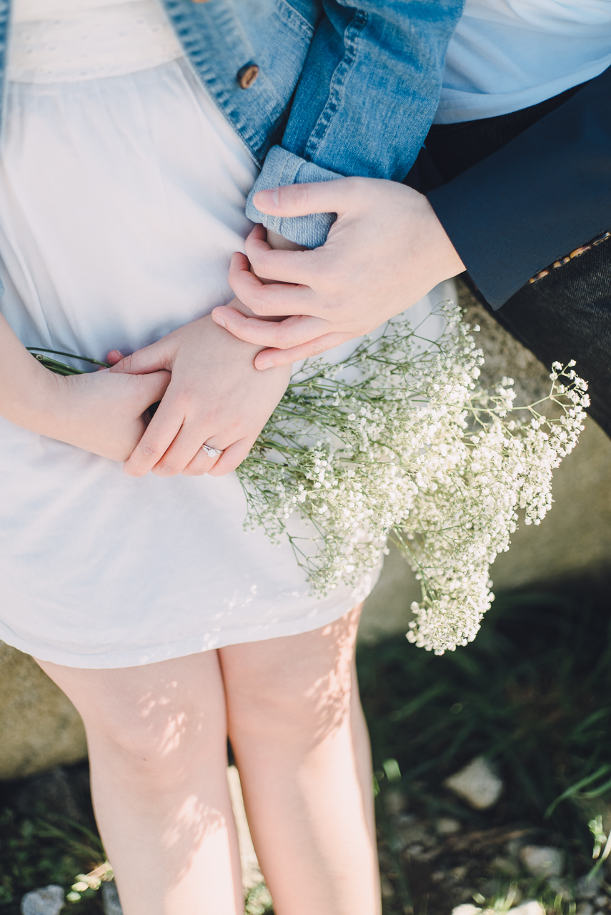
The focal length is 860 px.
Q1. What is the distance between the denim sleeve cuff at (284, 176) and the baby's breath bouquet at (407, 467), measured point to point?
A1. ~24.3 centimetres

Q2. Does the gap between the lens and the gray rock at (477, 784) exceed 46 centimetres?
A2. yes

Q3. Could you tell me how far apart the gray rock at (477, 784) and the surface at (215, 505) really are?
A3. ~52.6 centimetres

Q4. From this vantage point, how far off is the baby's breath bouquet at (407, 467)?
A4. ~69.3 centimetres

Q5. Given 30 centimetres, is the surface at (191, 304) nearer the camera than that?
A5. no

Q6. Which sits closer to the camera, the denim sleeve cuff or the surface at (494, 784), in this frame?
A6. the denim sleeve cuff

